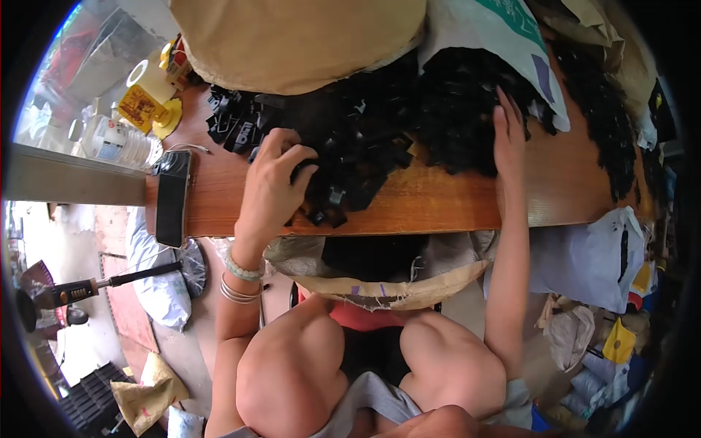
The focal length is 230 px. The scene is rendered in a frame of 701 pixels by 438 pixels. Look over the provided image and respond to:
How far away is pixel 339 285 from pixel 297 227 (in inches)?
3.94

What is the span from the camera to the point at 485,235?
360 mm

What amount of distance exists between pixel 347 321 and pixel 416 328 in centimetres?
24.7

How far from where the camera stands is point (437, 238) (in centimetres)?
41.9

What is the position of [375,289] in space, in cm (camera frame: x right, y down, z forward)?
(4.1, 10.5, 31.3)

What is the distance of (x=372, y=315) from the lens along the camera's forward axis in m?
0.50

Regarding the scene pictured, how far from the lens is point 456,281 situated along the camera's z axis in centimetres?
29.9

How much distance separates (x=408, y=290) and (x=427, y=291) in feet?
0.09

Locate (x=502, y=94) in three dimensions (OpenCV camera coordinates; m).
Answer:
(0.223, -0.177, 0.230)

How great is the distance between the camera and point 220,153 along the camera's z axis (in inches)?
12.21

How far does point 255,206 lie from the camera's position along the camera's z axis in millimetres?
216

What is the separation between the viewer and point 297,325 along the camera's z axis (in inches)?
9.97

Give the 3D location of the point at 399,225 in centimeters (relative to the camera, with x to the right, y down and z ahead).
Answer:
(7.1, 1.1, 30.2)

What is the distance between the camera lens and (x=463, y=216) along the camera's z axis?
29.9cm

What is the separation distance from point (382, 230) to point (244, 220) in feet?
0.58

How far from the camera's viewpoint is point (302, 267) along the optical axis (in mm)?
341
